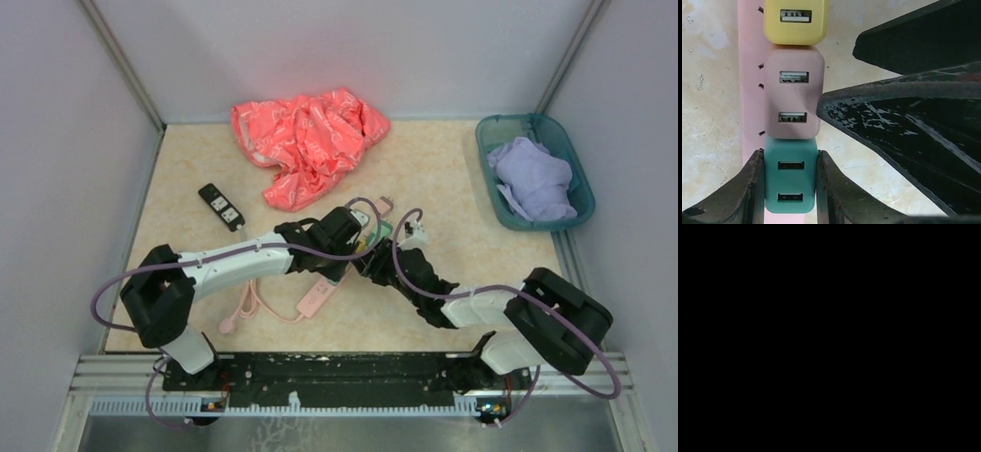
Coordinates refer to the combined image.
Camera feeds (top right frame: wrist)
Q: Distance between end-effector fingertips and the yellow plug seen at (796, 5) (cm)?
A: 7.6 centimeters
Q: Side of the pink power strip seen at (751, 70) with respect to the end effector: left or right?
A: left
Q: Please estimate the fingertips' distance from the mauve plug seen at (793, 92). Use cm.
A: 4.3 centimeters
